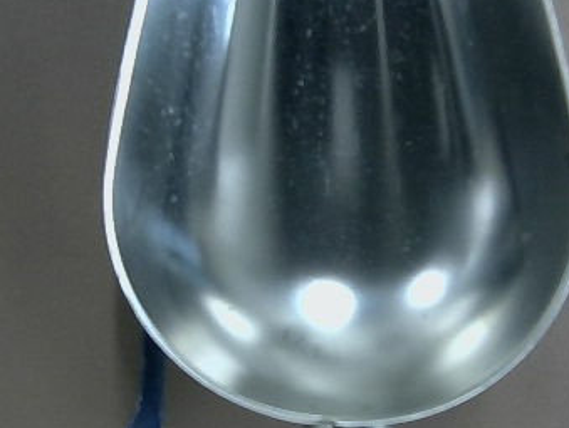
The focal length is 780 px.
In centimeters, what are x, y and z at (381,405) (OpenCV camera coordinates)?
(2.2, 4.3, 17.0)

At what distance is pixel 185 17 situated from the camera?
19.9 cm

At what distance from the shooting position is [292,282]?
18.8cm

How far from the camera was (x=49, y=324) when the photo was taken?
0.20m

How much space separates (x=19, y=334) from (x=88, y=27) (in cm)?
8.0

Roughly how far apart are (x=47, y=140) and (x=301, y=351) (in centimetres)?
8.5

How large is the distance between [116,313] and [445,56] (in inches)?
4.16

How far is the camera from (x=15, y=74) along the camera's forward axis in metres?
0.20

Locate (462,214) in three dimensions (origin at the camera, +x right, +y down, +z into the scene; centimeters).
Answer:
(4.4, 0.0, 19.1)

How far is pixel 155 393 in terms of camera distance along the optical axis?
0.20m

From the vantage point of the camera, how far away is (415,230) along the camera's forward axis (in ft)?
0.62

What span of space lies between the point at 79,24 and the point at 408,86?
0.277ft

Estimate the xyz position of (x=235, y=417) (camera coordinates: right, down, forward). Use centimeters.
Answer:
(-1.3, 5.3, 19.9)

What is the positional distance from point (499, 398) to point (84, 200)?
0.390ft

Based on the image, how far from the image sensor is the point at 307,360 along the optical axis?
0.18 metres

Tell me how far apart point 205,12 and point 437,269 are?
86 millimetres

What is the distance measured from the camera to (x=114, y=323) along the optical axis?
20.1cm

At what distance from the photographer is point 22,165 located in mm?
203
